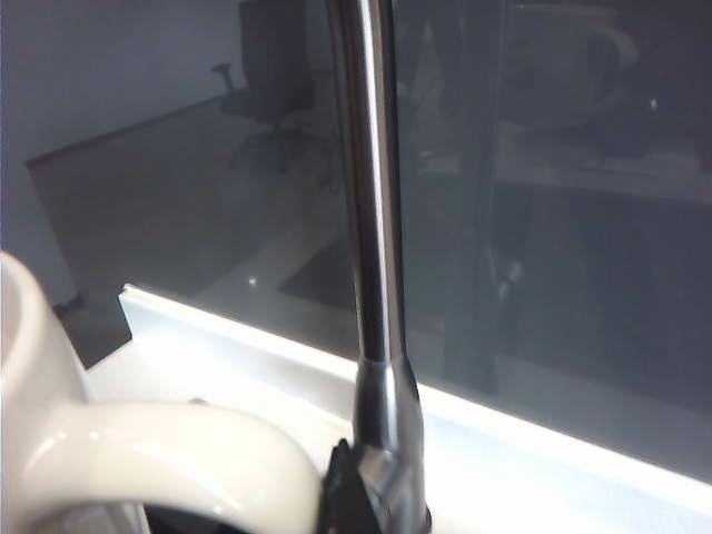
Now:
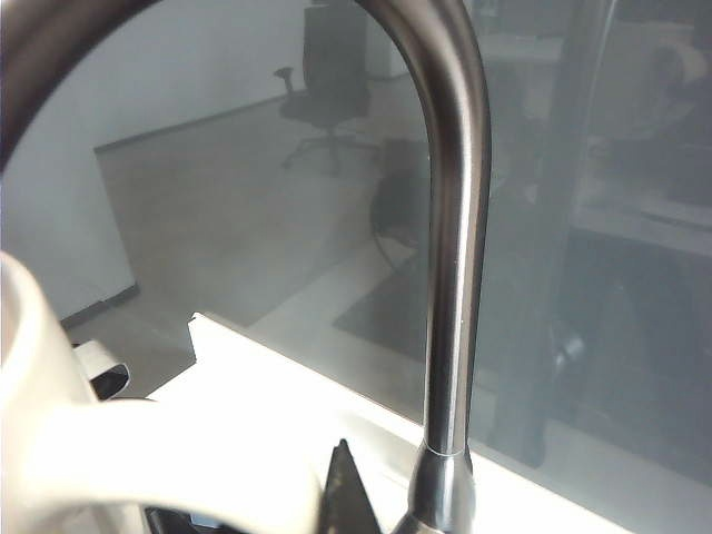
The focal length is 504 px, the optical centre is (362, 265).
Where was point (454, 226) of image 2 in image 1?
[366, 95]
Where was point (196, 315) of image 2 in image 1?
[127, 286]
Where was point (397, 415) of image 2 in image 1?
[344, 359]
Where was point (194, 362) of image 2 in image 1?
[129, 338]
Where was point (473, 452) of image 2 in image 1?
[421, 386]
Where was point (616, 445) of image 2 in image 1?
[557, 348]
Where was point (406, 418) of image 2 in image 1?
[352, 360]
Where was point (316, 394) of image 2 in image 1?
[260, 350]
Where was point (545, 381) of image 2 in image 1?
[483, 292]
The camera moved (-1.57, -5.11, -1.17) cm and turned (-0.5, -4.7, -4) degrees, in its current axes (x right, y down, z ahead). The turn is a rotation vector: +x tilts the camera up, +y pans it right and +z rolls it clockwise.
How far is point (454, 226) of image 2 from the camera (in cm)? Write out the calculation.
Same point in image 1: (366, 95)
Lens distortion: small
With the camera's turn undone = (366, 95) rotated by (0.5, 4.7, 4) degrees = (420, 91)
Shift in y = 91 - 226 = -135 px
Pixels from centre = 91 - 265 = -174 px
Depth = (focal length · move down - pixels from centre · move ahead) / shift = (504 · (-5.11) - (-174) · (-1.17)) / (-135) = (-2575.44 - 203.58) / (-135) = -2779.02 / (-135) = 20.6 cm
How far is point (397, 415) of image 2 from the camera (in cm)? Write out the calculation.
Same point in image 1: (344, 359)
Lens distortion: small
With the camera's turn undone = (344, 359) rotated by (0.5, 4.7, 4) degrees = (379, 354)
Shift in y = 354 - 415 = -61 px
Pixels from centre = 354 - 265 = 89 px
Depth = (focal length · move down - pixels from centre · move ahead) / shift = (504 · (-5.11) - 89 · (-1.17)) / (-61) = (-2575.44 - (-104.13)) / (-61) = -2471.31 / (-61) = 40.5 cm
